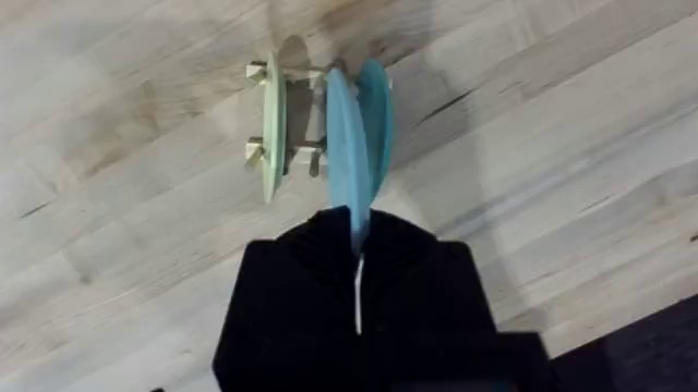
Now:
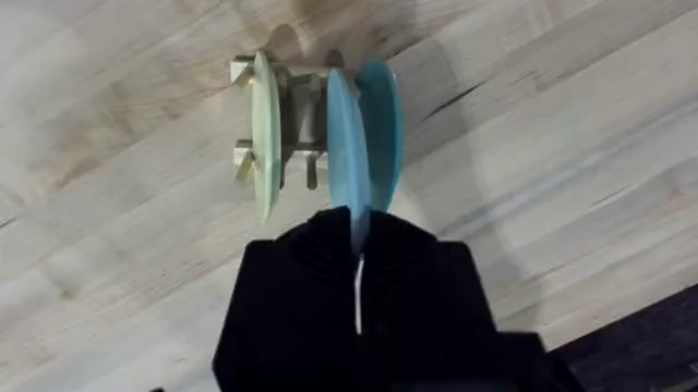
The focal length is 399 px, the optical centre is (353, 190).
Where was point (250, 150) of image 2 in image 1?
[260, 145]
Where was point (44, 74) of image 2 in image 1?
[86, 73]
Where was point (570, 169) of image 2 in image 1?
[558, 174]
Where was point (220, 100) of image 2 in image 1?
[237, 100]
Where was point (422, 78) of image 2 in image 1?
[417, 85]
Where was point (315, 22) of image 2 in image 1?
[322, 33]
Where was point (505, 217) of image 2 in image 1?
[499, 219]
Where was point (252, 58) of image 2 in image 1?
[265, 63]
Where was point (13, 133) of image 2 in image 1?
[54, 125]
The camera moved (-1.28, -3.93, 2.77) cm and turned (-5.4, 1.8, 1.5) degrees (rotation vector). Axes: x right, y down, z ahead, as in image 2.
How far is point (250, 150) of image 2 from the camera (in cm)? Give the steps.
Same point in image 1: (260, 145)
Lens distortion: small
Without the rotation = (260, 145) rotated by (5.4, -1.8, -1.5) degrees = (243, 109)
Parallax in y = 109 - 150 = -41 px
Pixels from centre = 109 - 190 = -81 px
Depth = (focal length * move down - pixels from centre * move ahead) / parallax = (399 * (-3.93) - (-81) * 2.77) / (-41) = (-1568.07 - (-224.37)) / (-41) = -1343.7 / (-41) = 32.8 cm
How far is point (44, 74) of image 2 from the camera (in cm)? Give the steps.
Same point in image 1: (86, 73)
Lens distortion: small
Without the rotation = (86, 73) rotated by (5.4, -1.8, -1.5) degrees = (55, 35)
Parallax in y = 35 - 74 = -39 px
Pixels from centre = 35 - 190 = -155 px
Depth = (focal length * move down - pixels from centre * move ahead) / parallax = (399 * (-3.93) - (-155) * 2.77) / (-39) = (-1568.07 - (-429.35)) / (-39) = -1138.72 / (-39) = 29.2 cm
